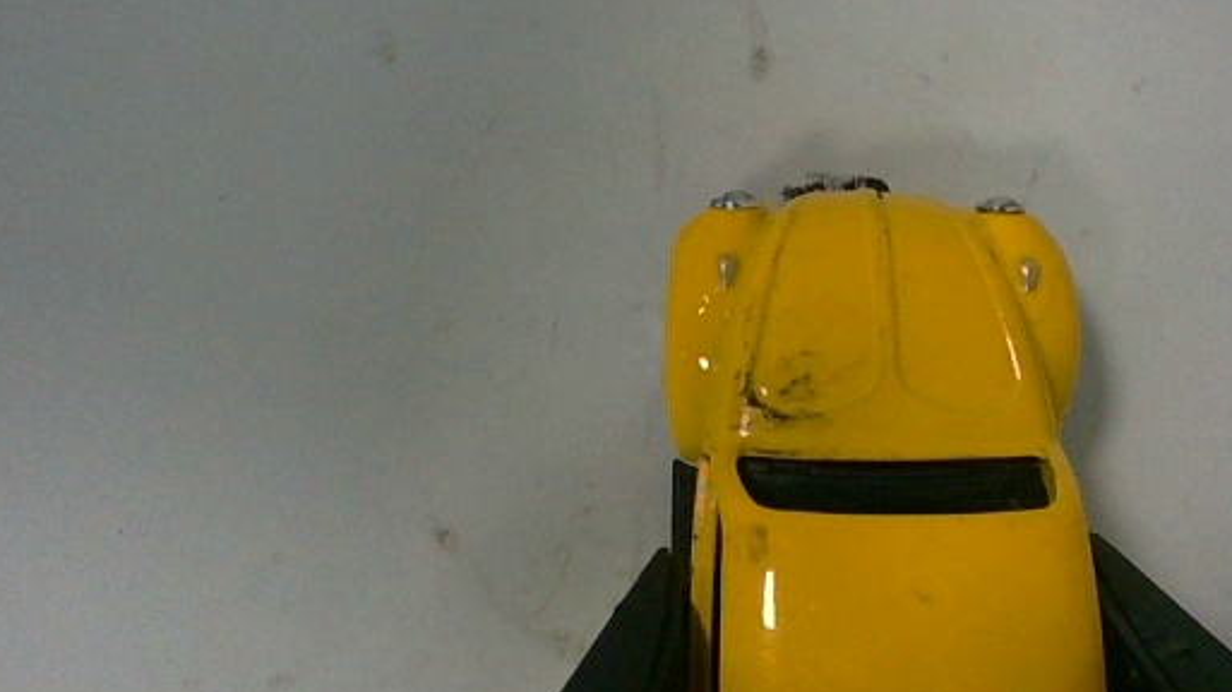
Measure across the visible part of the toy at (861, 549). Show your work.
Actual span ≈ 3.6 cm
Endpoints: (693, 552), (1087, 545)
Apparent span = √((1087 − 693)² + (552 − 545)²) = 394 px
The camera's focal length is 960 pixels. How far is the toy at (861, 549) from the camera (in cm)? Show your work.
Depth = focal length × actual span / apparent span = 960 × 3.6 / 394 = 8.8 cm
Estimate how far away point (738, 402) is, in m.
0.094
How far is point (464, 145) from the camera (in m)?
0.131
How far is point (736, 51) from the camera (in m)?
0.137
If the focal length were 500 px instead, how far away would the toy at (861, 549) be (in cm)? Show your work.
Depth = focal length × actual span / apparent span = 500 × 3.6 / 394 = 4.6 cm
